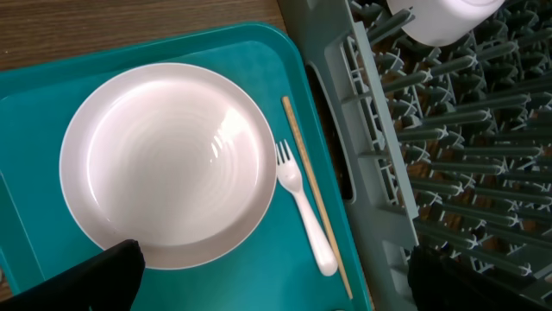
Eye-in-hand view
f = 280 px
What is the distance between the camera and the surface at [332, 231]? Around 30.7 centimeters
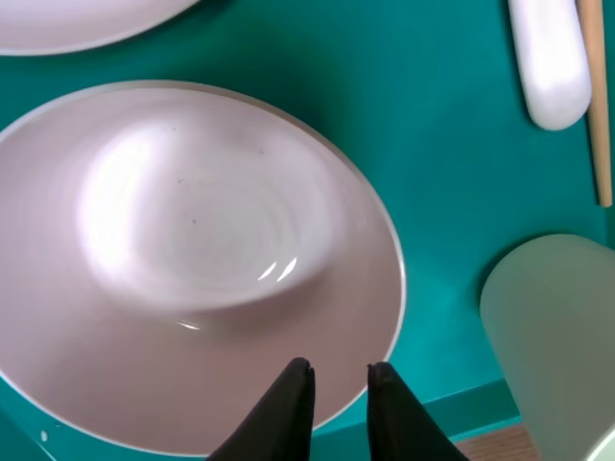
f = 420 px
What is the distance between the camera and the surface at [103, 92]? Around 9.5 centimeters
